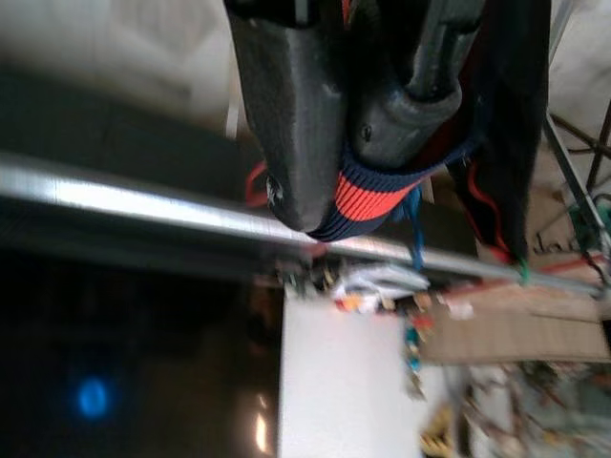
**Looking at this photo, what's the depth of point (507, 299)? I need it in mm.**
~1111 millimeters

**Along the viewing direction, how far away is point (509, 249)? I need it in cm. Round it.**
~55 centimeters

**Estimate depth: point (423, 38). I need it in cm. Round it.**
~8 centimeters

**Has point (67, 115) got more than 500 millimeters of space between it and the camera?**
yep

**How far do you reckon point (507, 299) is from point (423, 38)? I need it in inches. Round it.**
~47 inches

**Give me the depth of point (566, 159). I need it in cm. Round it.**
~80 centimeters

